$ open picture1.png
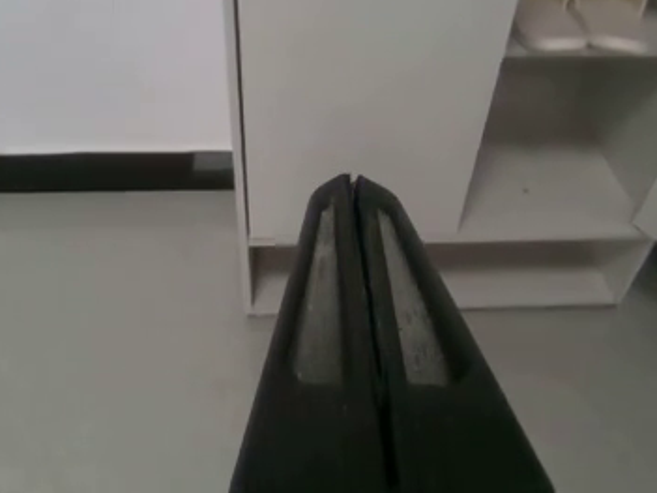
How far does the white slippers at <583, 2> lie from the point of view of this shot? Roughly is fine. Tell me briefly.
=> Estimated at 72 cm.
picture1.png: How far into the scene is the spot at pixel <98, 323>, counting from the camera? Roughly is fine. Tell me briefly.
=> Somewhere near 83 cm.
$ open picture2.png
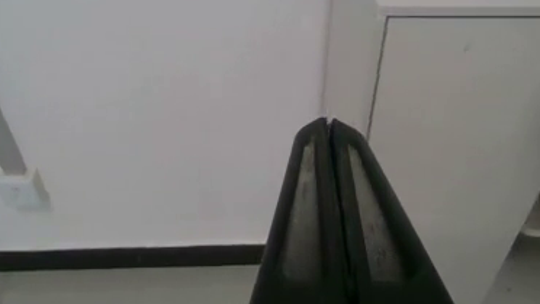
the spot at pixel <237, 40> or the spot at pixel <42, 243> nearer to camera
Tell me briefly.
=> I'd say the spot at pixel <237, 40>.
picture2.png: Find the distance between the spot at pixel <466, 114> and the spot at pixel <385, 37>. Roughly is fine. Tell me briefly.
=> Around 15 cm.
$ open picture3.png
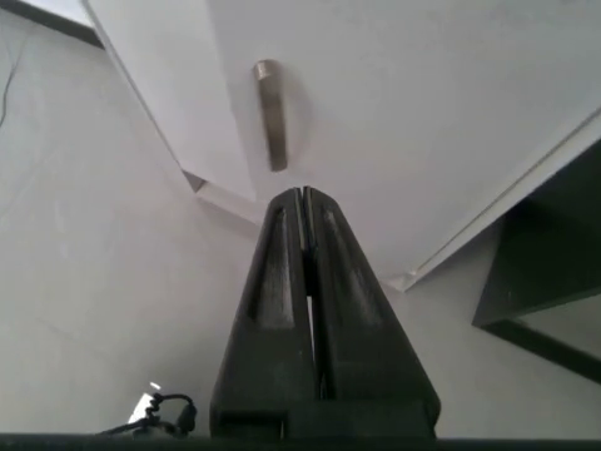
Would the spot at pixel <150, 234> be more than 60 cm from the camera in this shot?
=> yes
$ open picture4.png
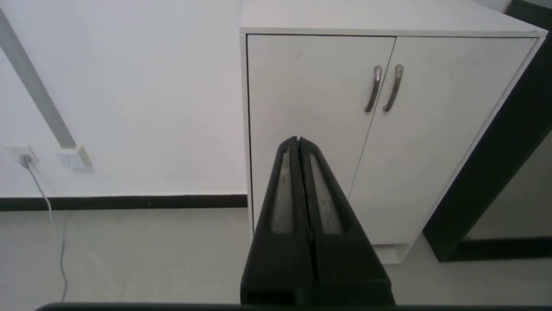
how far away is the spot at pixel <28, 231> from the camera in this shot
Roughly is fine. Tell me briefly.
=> That's 107 cm.
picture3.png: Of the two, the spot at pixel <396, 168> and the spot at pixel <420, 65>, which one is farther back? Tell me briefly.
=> My answer is the spot at pixel <396, 168>.
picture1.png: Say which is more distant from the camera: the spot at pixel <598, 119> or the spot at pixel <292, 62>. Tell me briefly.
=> The spot at pixel <598, 119>.
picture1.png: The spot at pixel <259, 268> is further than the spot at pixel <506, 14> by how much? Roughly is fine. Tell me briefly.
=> Close to 30 cm.
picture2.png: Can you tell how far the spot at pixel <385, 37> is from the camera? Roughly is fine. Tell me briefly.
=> 45 cm, roughly.
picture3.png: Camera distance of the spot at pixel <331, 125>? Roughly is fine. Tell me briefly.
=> I'd say 46 cm.
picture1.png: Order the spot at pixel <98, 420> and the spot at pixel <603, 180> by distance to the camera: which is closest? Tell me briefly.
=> The nearer one is the spot at pixel <98, 420>.
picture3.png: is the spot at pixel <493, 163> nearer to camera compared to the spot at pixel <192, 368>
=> yes
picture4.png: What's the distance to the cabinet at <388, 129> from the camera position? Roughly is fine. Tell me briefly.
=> The camera is 60 cm from the cabinet at <388, 129>.
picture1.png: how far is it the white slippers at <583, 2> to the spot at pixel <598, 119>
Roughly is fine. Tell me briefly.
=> Roughly 23 cm.
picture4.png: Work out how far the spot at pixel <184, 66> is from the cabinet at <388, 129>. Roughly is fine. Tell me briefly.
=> About 56 cm.
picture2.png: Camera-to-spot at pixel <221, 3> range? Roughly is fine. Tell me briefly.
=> It's roughly 75 cm from the lens.
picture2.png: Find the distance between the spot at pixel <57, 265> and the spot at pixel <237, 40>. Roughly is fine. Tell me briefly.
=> Looks like 74 cm.
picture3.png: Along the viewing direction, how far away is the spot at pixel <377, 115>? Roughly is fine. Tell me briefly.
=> That's 41 cm.
